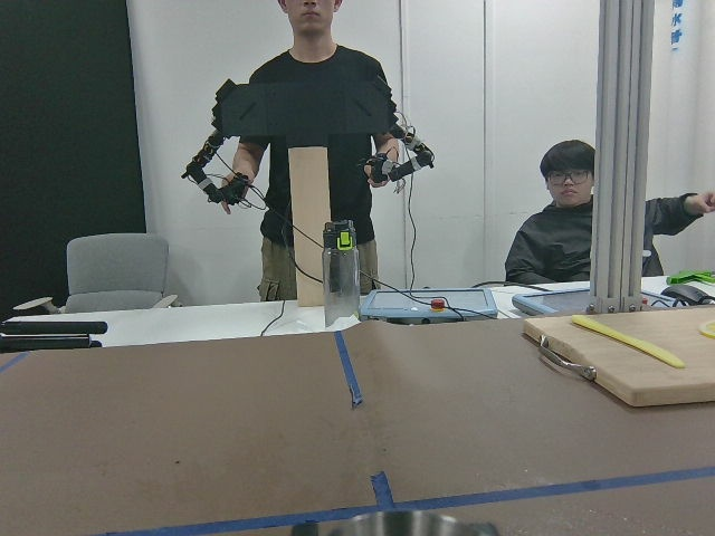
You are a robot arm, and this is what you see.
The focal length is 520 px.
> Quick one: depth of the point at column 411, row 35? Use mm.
2519mm
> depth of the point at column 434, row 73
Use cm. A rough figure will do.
257cm
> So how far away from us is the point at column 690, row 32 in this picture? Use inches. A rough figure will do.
94in
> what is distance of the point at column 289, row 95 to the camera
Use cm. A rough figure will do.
123cm
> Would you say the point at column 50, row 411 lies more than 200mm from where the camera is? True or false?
true
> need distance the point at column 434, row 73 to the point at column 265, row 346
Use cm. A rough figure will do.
224cm
